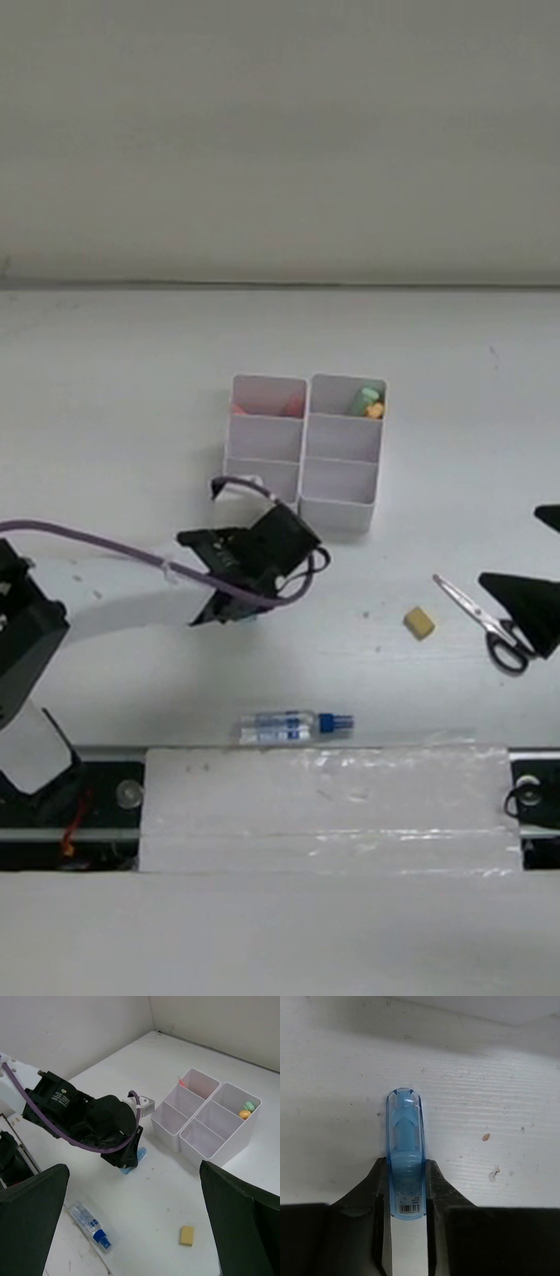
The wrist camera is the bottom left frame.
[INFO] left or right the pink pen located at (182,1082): right
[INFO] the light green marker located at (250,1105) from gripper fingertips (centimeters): 39.9
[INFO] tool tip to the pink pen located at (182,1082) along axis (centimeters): 38.0
